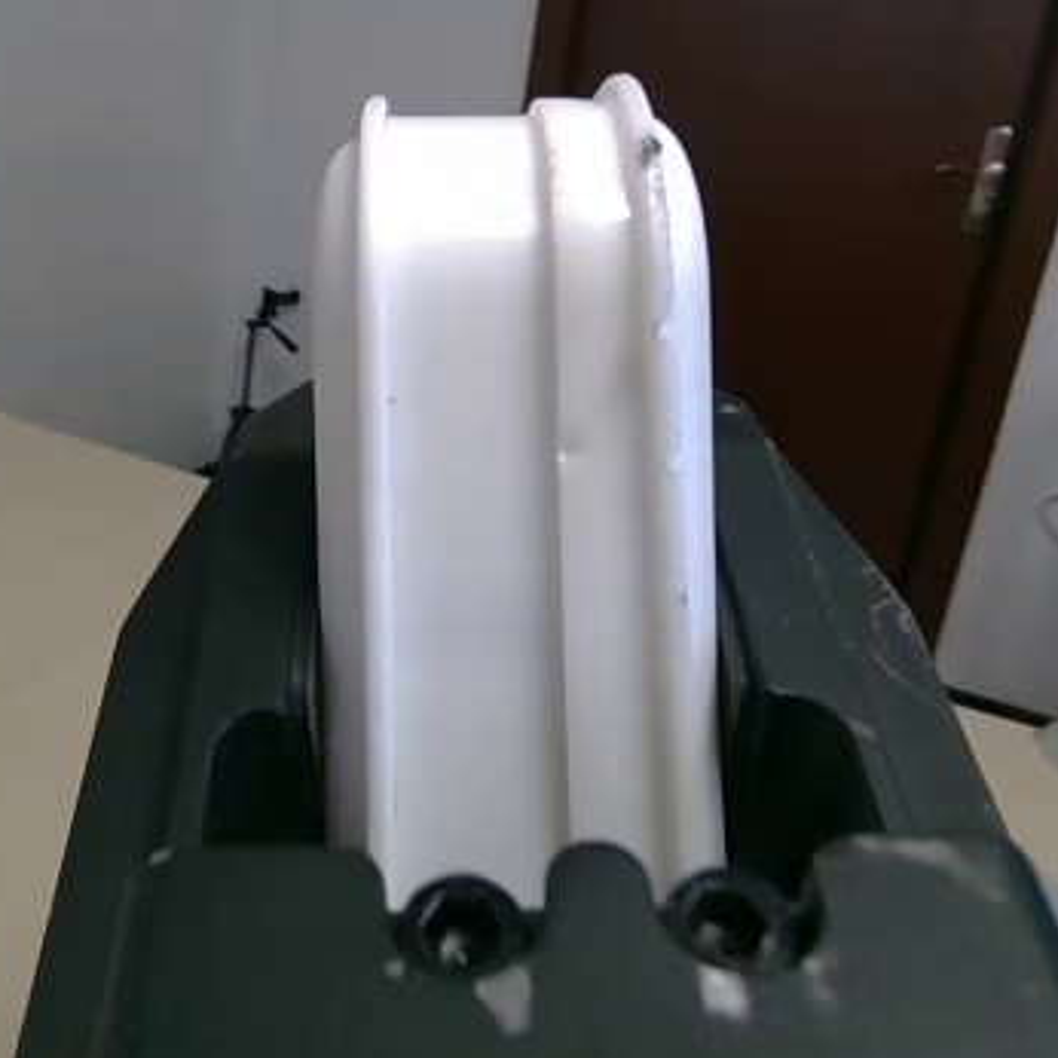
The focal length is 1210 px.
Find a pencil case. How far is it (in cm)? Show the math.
Pixel: (518, 518)
Edges: (320, 497), (711, 485)
Size in the image = sqrt((711 - 320)**2 + (497 - 485)**2) = 391 px
Actual size ~ 2.7 cm
Depth = focal length * actual size / size in the image = 1210 * 2.7 / 391 = 8.4 cm
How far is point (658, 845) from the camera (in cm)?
8.0
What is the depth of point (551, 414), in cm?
8.4
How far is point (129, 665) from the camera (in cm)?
8.3
